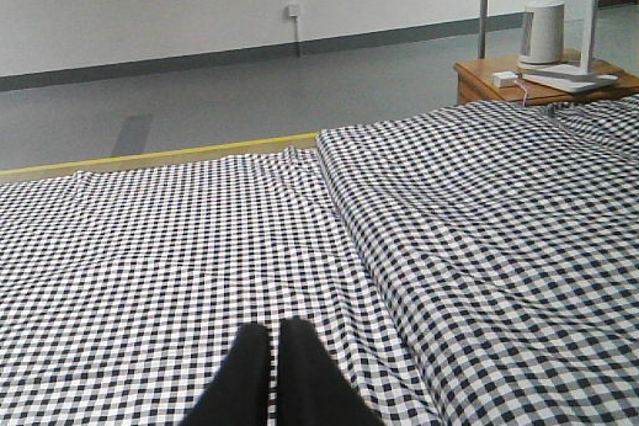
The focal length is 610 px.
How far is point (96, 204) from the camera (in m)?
1.33
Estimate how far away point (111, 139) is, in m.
3.42
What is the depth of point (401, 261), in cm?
86.8
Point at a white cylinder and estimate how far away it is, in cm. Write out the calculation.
Position in the image: (543, 16)
Opposite edges: (541, 3), (541, 64)
Span in pixels = 64 - 3 = 61 px
Physical span ≈ 17.9 cm
Distance from the camera = focal length * physical span / span in pixels = 610 * 17.9 / 61 = 179.0 cm
